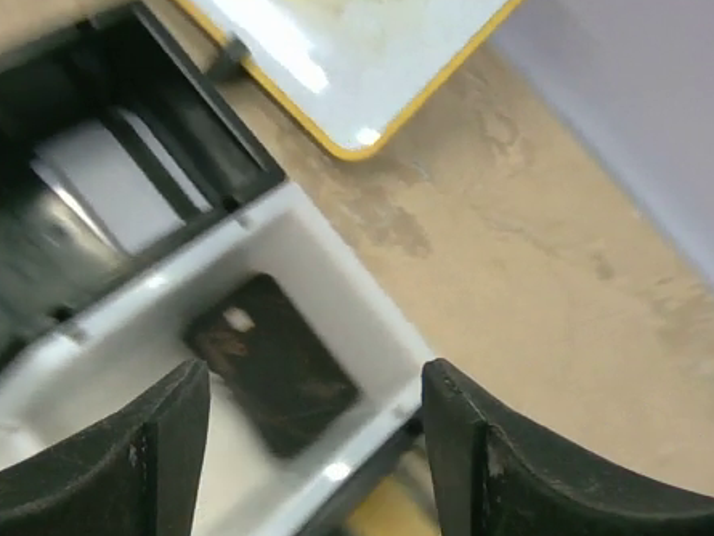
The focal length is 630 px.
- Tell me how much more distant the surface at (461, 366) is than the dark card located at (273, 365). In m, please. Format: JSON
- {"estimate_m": 0.068}
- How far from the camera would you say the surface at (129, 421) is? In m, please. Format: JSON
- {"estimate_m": 0.100}
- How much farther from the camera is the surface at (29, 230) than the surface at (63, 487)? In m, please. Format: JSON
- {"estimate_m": 0.242}
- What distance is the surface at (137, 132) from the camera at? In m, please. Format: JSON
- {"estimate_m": 0.344}
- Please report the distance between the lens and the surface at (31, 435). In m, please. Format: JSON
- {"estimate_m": 0.248}
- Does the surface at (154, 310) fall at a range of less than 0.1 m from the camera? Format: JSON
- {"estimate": false}
